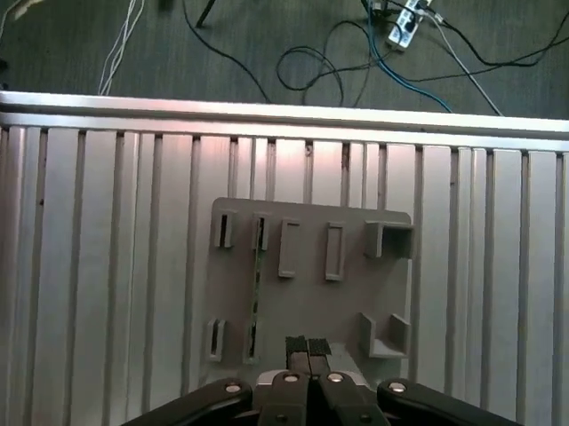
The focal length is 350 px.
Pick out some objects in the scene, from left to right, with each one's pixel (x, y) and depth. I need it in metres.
- white cable: [117, 51], 1.208 m
- green circuit board: [259, 252], 0.340 m
- gray plastic fixture board: [276, 271], 0.361 m
- blue cable: [381, 64], 1.225 m
- white power strip: [401, 43], 1.207 m

